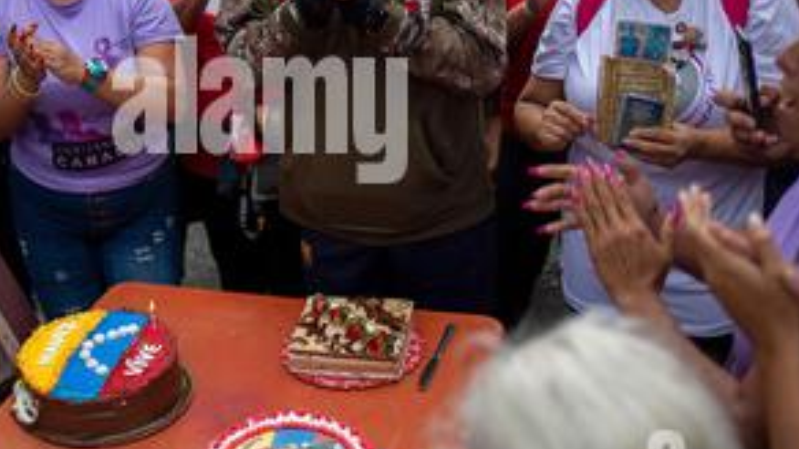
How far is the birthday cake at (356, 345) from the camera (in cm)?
237.7
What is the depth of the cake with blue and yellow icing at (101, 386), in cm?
220.7
